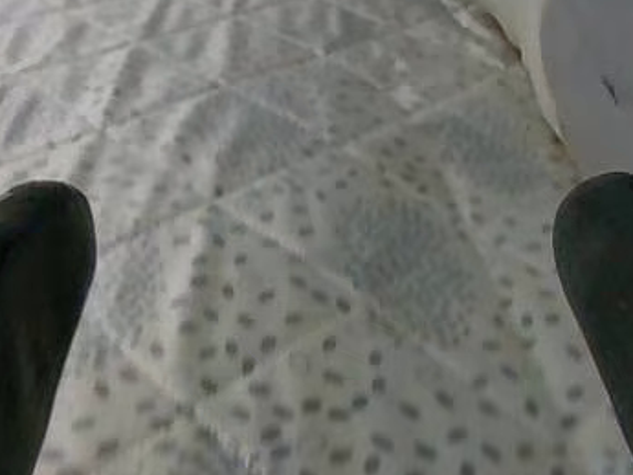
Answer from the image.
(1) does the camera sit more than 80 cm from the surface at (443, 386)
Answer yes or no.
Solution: no
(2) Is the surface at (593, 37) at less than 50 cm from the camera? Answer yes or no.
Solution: yes
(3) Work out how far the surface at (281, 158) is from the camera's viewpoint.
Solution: 43.7 cm
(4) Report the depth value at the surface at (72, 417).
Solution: 27.8 cm
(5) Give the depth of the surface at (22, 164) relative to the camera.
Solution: 41.1 cm
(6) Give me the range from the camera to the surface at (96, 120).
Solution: 45.5 cm
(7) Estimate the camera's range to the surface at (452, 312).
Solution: 35.1 cm
